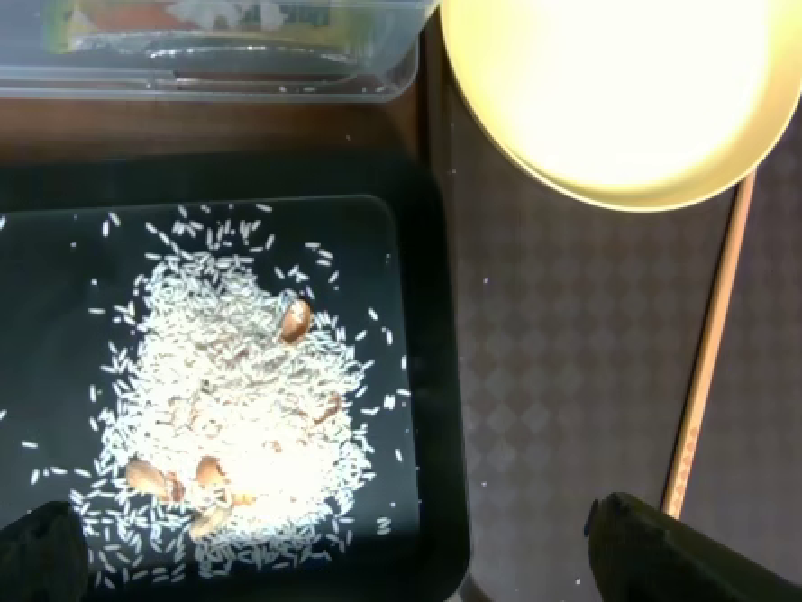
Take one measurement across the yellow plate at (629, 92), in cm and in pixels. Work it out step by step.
Real span: about 15.6 cm
Edge pixels: (469, 104), (795, 104)
Span in the image = 795 - 469 = 326 px
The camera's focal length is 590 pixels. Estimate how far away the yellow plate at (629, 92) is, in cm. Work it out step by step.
Depth = focal length * real span / span in the image = 590 * 15.6 / 326 = 28.2 cm
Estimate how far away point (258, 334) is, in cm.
26.0
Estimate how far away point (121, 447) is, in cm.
25.2
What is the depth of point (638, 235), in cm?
28.6
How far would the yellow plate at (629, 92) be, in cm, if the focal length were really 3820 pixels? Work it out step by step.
Depth = focal length * real span / span in the image = 3820 * 15.6 / 326 = 182.8 cm
